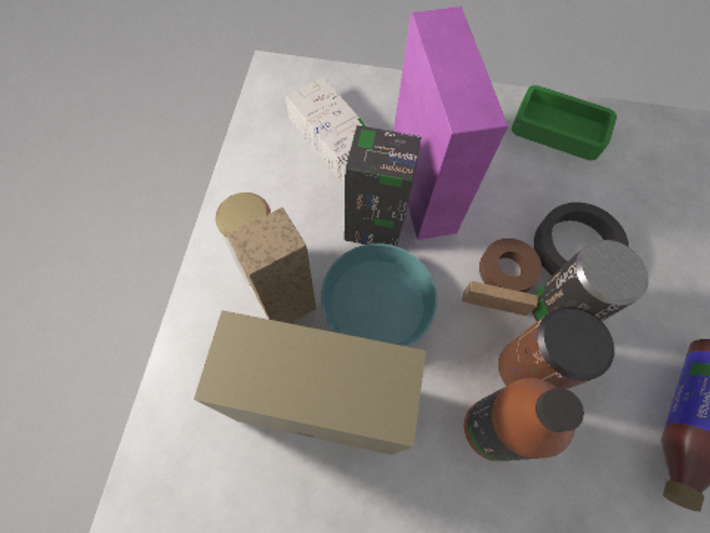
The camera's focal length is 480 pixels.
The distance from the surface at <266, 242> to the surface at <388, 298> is 20 cm.
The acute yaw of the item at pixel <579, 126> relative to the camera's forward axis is 70 degrees.
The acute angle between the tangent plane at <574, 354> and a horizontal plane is 0 degrees.
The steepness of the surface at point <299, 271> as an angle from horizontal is 90 degrees.
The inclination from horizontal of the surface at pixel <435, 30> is 0 degrees.
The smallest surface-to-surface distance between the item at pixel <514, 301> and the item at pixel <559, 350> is 3 cm.
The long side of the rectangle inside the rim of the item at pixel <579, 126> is 11 cm.
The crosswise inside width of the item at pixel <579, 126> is 5 cm.
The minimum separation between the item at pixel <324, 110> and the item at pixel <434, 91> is 2 cm.
